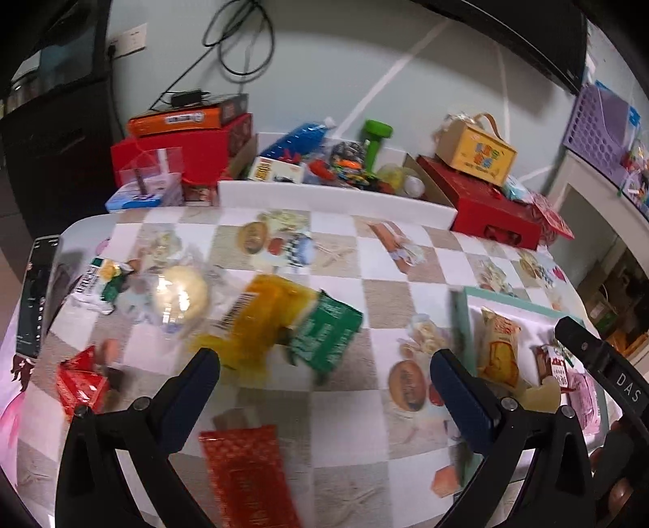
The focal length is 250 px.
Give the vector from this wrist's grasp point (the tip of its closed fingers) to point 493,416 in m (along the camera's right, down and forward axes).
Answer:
(0.054, 0.008, -0.074)

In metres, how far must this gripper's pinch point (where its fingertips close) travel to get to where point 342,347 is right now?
0.080

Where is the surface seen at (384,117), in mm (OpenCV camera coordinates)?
(158, -422, 536)

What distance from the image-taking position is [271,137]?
568mm

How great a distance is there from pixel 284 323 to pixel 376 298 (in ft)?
0.371

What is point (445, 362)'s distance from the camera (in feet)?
0.301

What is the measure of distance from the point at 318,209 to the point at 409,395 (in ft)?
0.954

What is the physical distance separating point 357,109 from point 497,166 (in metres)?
0.410

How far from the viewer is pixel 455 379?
3.19 inches

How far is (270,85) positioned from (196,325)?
1.900ft

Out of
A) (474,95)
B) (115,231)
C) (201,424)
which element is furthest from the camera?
(474,95)

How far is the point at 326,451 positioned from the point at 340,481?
0.096 ft

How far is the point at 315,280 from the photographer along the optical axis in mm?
282

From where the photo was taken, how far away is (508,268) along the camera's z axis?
1.175 feet

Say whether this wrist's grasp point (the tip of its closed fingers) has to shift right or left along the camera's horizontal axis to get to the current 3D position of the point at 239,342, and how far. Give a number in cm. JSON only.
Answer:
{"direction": "left", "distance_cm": 6.3}

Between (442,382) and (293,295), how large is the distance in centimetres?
15.8

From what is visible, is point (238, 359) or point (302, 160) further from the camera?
point (302, 160)

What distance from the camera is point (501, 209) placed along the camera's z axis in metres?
0.456

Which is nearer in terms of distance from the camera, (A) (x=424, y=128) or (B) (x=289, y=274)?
(B) (x=289, y=274)

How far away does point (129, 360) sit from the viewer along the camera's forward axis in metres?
0.177

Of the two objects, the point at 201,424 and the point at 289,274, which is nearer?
the point at 201,424

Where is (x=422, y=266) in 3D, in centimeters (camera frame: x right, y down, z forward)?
(13.4, -1.8, 32.0)

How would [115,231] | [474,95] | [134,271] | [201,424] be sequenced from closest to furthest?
[201,424], [134,271], [115,231], [474,95]

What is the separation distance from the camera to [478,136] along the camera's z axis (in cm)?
46.0

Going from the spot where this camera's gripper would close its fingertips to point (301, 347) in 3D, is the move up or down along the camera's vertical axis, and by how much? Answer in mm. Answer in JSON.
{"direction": "down", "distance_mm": 20}

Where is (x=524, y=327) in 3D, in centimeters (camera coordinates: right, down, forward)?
(29.0, 6.9, 27.0)

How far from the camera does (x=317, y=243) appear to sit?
31.3 centimetres
